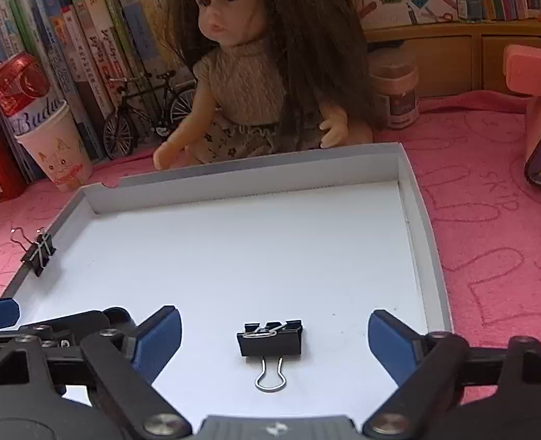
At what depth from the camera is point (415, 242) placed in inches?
9.22

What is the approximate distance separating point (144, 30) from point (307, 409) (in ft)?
1.456

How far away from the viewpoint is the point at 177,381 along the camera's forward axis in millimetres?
204

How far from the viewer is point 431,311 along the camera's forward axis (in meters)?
0.187

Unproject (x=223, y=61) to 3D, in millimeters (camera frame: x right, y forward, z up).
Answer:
(-44, 338, 148)

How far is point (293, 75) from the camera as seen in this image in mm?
309

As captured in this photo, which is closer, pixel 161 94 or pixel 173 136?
pixel 173 136

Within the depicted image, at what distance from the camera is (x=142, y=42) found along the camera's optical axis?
427mm

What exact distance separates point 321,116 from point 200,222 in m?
0.136

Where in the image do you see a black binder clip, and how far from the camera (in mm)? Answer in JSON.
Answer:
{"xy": [270, 338], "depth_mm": 196}

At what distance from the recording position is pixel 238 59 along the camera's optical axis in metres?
0.327

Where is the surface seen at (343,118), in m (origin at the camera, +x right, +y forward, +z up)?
(0.060, 0.308, 0.084)

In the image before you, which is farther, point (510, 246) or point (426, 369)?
point (510, 246)

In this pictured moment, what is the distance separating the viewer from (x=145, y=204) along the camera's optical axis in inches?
13.73

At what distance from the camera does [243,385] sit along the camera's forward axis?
0.636ft

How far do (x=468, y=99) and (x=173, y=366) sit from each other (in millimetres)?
385

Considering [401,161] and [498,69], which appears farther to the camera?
[498,69]

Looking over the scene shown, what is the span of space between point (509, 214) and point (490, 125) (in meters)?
0.143
